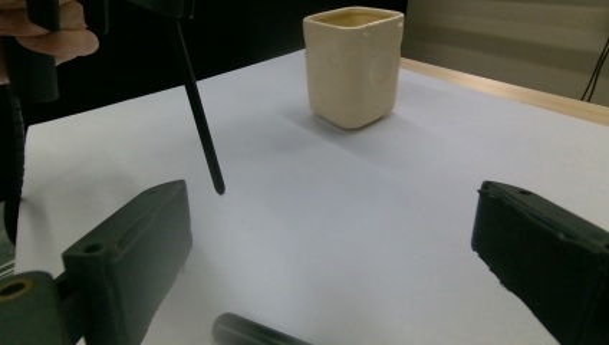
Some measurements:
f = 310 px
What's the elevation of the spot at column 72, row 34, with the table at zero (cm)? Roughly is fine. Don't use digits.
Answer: fourteen centimetres
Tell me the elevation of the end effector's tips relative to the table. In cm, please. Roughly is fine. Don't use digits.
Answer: ten centimetres
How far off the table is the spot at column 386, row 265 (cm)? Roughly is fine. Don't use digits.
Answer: zero centimetres
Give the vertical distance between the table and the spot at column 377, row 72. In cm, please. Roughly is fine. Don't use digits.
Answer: six centimetres
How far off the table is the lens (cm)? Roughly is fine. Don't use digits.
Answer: seventeen centimetres
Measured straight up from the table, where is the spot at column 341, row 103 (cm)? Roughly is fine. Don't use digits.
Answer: three centimetres
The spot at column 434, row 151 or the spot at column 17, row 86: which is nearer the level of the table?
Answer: the spot at column 434, row 151
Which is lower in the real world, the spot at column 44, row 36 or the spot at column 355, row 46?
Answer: the spot at column 355, row 46
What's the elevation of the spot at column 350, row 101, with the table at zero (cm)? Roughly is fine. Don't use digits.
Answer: four centimetres
